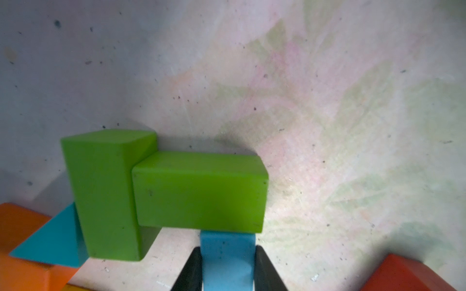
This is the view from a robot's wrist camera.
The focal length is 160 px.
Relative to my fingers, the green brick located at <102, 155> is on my left.
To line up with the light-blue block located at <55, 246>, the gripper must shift left.
